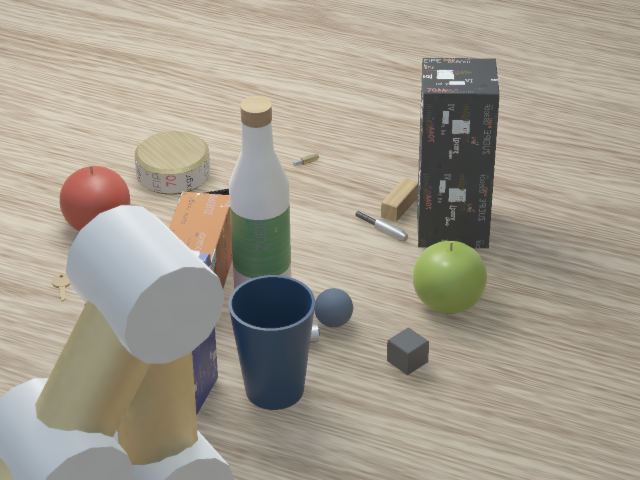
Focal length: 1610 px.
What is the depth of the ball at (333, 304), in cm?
161.0
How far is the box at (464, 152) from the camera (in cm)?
165.3
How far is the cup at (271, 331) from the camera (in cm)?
153.8
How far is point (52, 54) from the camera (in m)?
2.07
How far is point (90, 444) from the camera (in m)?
1.14
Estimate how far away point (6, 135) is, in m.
1.92
